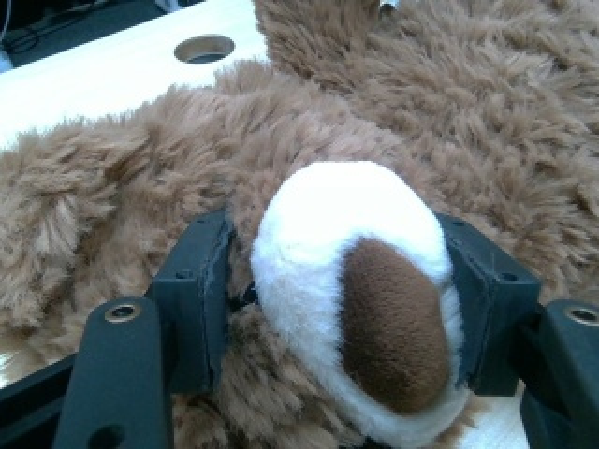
How far does the camera sit from the surface at x=79, y=281?
=> Around 0.080 meters.
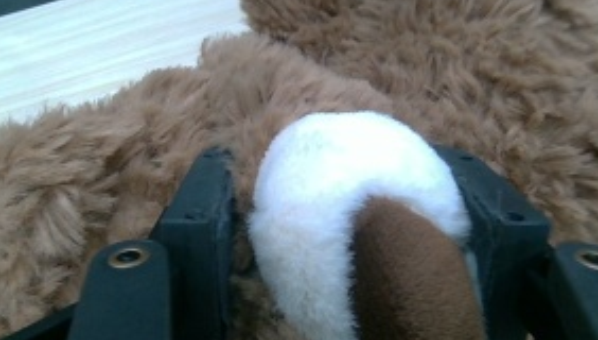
How far does the camera sit from the surface at x=582, y=105?
=> Around 0.155 meters.
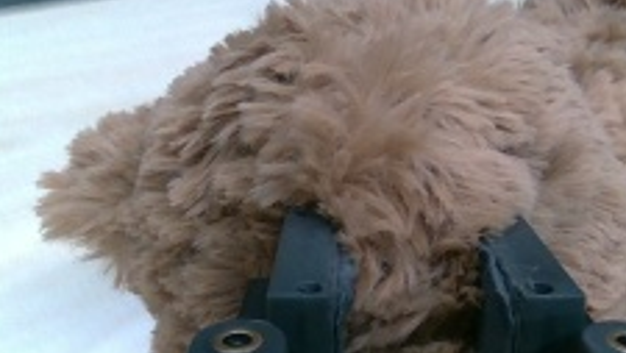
How far does the camera sit from the surface at x=485, y=109?
=> Around 0.098 meters.
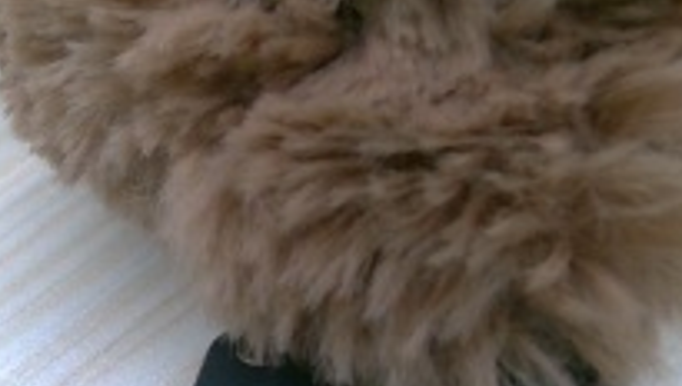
How far does the camera sit from the surface at x=164, y=191?
=> Around 0.064 meters.
